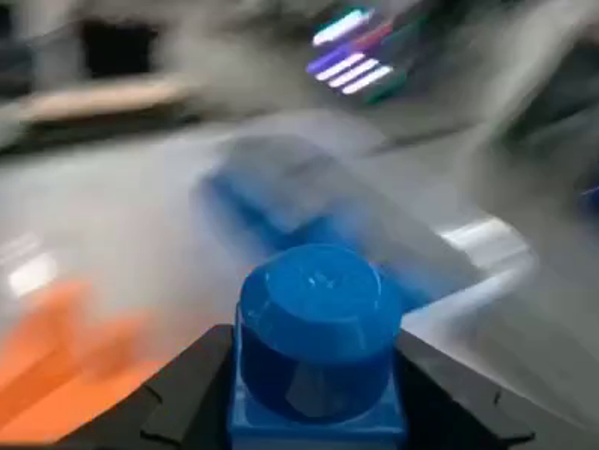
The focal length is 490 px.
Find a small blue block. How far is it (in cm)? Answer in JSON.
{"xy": [315, 422], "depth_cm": 8.3}
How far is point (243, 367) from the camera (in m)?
0.088
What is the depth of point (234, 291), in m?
0.493
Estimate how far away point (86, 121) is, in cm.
70.9
